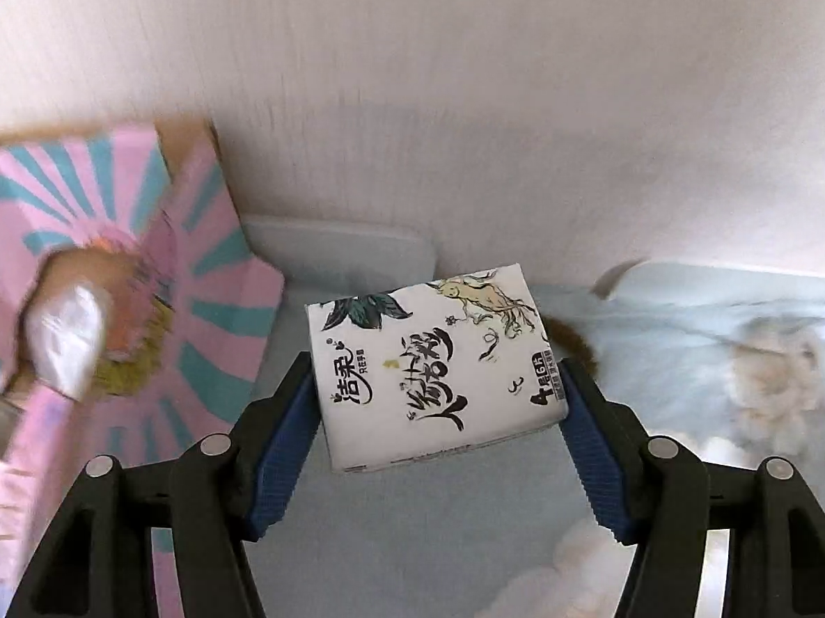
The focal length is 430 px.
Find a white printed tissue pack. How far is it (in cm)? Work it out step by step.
Location: (434, 365)
Opposite edges: (318, 391), (549, 346)
Size in the image = √((549 − 318)² + (391 − 346)²) = 235 px
Real size ≈ 5.9 cm
Distance from the camera = focal length × real size / size in the image = 430 × 5.9 / 235 = 10.8 cm
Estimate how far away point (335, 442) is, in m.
0.095
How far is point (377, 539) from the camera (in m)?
0.226
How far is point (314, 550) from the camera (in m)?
0.218
